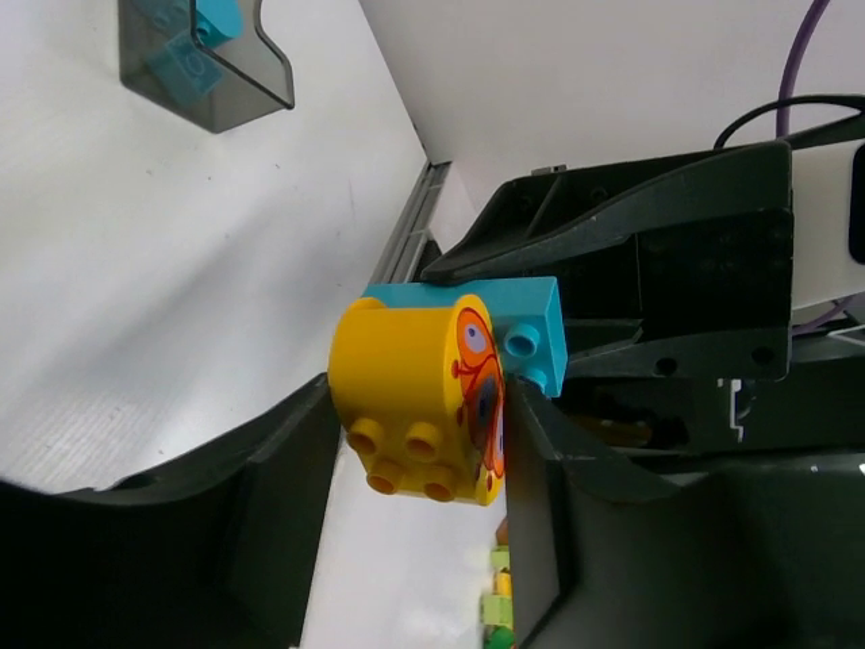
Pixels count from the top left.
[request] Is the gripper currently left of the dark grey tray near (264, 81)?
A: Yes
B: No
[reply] B
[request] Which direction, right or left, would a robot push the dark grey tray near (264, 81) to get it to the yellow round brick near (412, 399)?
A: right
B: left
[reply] A
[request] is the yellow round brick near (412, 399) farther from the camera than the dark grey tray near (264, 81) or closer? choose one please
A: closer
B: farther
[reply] A
